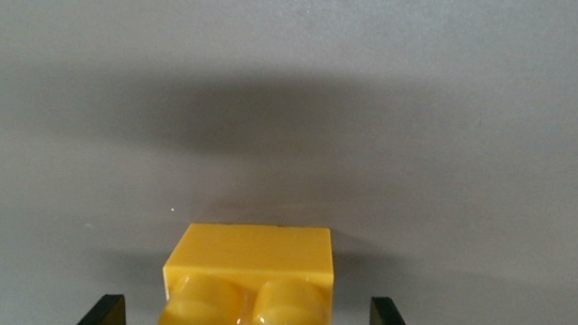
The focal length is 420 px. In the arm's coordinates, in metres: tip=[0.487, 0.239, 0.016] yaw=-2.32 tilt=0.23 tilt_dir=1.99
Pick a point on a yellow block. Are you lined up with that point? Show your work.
Yellow block: at (254, 282)
Where the gripper would land: (249, 305)
Error right in the image ≈ 0.004 m
Error up in the image ≈ 0.018 m
Image right, in the arm's axes = (cos(yaw), sin(yaw)) = (cos(-2.32), sin(-2.32)) = (-0.681, -0.732)
Image up, in the arm's axes = (-sin(yaw), cos(yaw)) = (0.732, -0.681)
Move = error right × image right + error up × image up = 0.004 × (-0.681, -0.732) + 0.018 × (0.732, -0.681) = (0.010, -0.015) m
Target = tip + move = (0.487, 0.239) + (0.010, -0.015) = (0.497, 0.224) m
Distance to move = √(0.010² + (-0.015)²) = 0.018 m
Lined up (within 0.02 m)? 0.018 < 0.02, so yes
